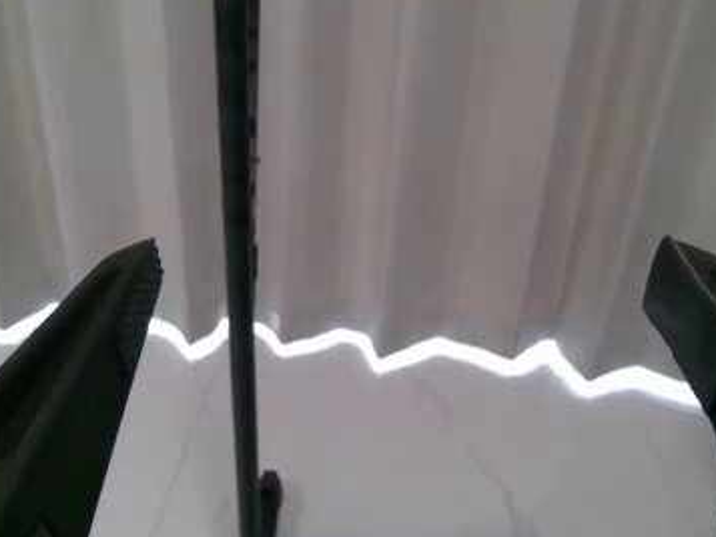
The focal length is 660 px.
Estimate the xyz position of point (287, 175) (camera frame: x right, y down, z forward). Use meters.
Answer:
(-0.112, -0.146, 1.036)

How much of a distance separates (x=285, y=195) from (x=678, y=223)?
628mm

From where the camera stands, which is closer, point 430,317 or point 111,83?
point 111,83

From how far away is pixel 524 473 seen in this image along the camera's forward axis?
1039 millimetres

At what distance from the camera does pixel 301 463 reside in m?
1.02

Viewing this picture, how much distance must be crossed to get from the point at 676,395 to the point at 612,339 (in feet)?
0.57

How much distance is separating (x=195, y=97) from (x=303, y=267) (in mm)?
325

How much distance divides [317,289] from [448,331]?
0.24 metres

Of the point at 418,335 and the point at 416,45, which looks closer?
the point at 416,45

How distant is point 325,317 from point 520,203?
15.21 inches

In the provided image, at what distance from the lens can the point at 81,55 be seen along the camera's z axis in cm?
93.4

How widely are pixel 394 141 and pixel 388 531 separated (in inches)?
22.67

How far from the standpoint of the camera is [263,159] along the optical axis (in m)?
1.03

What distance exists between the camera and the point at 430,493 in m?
0.99

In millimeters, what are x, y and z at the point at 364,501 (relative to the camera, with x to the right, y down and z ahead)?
(9, 351, 973)

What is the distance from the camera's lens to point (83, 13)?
0.90 m

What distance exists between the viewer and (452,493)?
996 mm

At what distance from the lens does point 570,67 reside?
93.2cm

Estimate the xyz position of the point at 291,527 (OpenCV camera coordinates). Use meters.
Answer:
(-0.095, 0.371, 0.923)

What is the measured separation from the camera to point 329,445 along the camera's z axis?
3.472 ft
